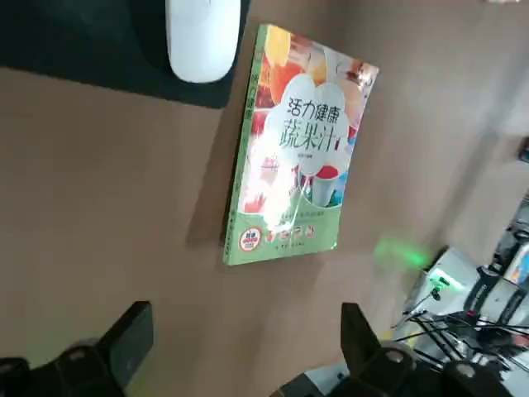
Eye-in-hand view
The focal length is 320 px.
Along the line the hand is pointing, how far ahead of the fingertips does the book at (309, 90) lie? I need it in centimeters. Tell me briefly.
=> Roughly 20.7 cm.
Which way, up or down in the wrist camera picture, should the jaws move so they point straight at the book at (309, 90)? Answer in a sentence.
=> The gripper should go up.
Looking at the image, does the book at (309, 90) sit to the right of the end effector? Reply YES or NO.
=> YES.
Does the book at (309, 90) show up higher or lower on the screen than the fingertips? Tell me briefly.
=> In the frame, the book at (309, 90) appears higher than the fingertips.
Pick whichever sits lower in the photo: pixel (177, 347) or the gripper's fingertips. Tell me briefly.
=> Pixel (177, 347) is lower in the photo.
